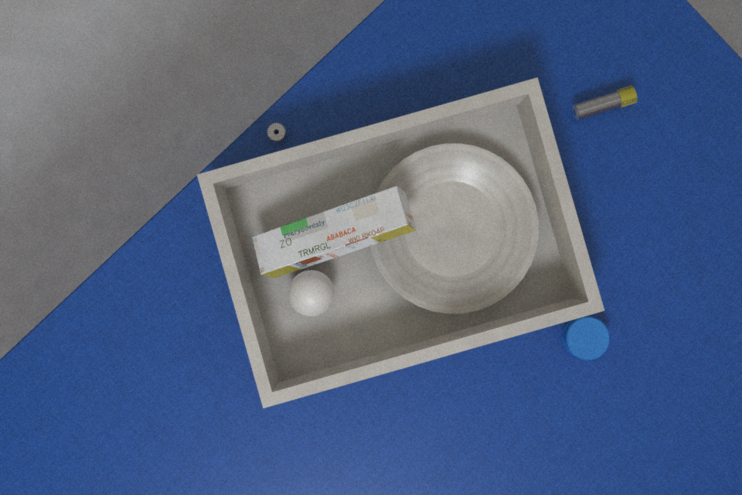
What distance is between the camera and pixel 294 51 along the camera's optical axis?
5.355ft

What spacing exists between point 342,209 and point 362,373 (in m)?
0.177

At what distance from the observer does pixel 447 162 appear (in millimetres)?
945

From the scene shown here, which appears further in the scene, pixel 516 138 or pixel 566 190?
pixel 516 138

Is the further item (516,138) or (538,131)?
(516,138)

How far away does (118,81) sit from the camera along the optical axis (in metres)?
1.632

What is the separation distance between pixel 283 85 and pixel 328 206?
73.7 cm

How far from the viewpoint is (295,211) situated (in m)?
0.958

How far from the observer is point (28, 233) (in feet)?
5.344

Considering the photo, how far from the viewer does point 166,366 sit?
3.147 feet

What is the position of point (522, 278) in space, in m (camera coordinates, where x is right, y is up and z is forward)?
(0.172, -0.035, 0.935)

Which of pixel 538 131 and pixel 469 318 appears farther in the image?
pixel 469 318

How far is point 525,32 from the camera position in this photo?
96.3cm

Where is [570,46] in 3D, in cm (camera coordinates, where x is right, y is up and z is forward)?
(23.3, 23.4, 96.3)

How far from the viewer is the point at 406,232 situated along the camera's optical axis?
0.902 metres

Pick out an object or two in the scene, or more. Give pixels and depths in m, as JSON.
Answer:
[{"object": "box", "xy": [334, 233], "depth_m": 0.892}, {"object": "gear", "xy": [279, 135], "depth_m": 0.949}]

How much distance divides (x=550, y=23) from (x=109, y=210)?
1.002 m

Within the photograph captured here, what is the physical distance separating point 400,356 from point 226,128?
0.884m
